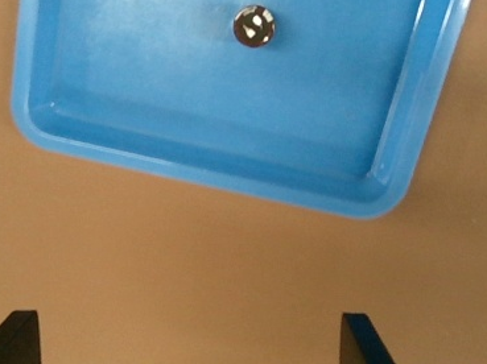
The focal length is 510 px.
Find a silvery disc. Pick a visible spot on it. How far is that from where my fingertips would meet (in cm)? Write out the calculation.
Where the fingertips would meet: at (189, 341), depth ≈ 16.4 cm
Silvery disc: at (254, 25), depth ≈ 37.2 cm
Ahead = object depth − fingertip depth = 37.2 − 16.4 = 20.8 cm
Right of the fingertips ≈ 3.4 cm
Down from the fingertips ≈ -15.1 cm
Straight-line distance = √(ahead² + right² + down²) = √(20.8² + 3.4² + (-15.1)²) = 25.9 cm
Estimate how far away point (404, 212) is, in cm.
45.5
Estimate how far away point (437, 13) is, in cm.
39.1
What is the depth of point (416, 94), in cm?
40.3
